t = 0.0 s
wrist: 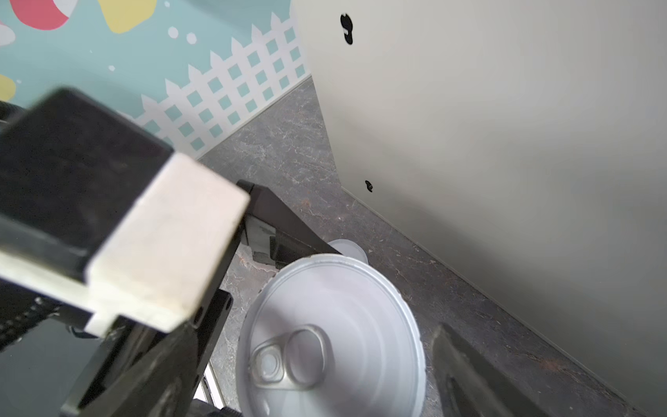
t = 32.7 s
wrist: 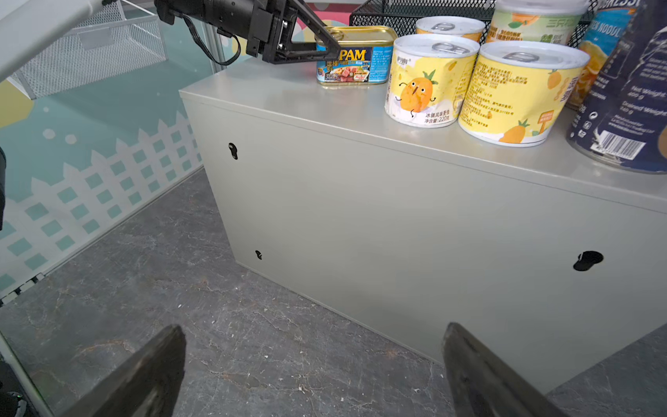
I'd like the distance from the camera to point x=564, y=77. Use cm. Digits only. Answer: 20.4
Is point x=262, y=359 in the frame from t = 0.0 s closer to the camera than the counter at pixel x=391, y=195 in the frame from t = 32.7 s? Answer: yes
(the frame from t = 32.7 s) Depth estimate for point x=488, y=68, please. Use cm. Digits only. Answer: 22.1
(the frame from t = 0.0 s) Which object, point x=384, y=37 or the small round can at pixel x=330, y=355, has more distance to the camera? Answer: point x=384, y=37
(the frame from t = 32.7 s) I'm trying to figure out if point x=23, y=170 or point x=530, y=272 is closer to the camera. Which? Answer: point x=530, y=272
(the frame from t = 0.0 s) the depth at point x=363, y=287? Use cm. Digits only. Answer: 9.7
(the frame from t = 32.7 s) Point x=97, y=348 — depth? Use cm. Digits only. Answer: 43.5
